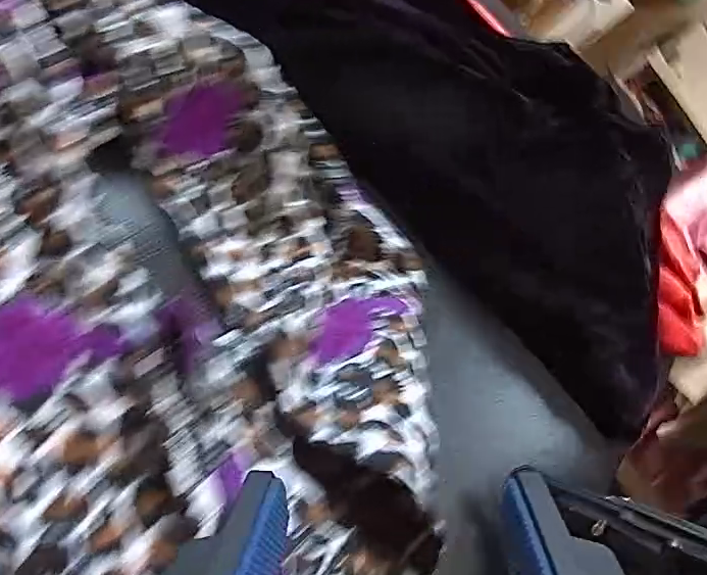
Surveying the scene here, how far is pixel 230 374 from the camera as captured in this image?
203 mm

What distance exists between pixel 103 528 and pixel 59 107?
0.143m

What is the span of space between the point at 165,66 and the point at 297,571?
186 millimetres

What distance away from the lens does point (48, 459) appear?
0.150 metres

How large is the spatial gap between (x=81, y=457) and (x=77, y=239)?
0.226 ft

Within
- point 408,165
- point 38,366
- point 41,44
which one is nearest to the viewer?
point 38,366

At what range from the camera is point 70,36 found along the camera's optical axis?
0.702 feet

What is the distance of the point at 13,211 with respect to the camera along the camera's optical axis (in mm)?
176

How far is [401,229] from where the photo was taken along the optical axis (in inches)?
12.12

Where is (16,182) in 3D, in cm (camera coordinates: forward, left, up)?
(18.1, 11.0, 3.5)

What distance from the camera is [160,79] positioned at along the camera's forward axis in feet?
0.729

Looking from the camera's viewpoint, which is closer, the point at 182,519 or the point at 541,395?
the point at 182,519

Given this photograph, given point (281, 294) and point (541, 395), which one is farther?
point (541, 395)

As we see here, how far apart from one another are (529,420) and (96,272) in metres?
0.218

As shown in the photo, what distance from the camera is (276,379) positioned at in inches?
8.42

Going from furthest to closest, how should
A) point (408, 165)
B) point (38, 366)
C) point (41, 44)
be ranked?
1. point (408, 165)
2. point (41, 44)
3. point (38, 366)

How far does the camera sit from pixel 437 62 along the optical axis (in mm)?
338

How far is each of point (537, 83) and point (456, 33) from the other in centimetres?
6.2

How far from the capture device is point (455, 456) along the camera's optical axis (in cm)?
25.7

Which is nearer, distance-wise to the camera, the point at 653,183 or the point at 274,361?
the point at 274,361

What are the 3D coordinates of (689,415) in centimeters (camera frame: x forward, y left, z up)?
(91.4, -55.1, -20.7)

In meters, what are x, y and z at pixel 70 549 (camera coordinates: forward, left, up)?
(0.141, 0.074, -0.067)

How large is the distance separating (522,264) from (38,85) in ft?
0.827
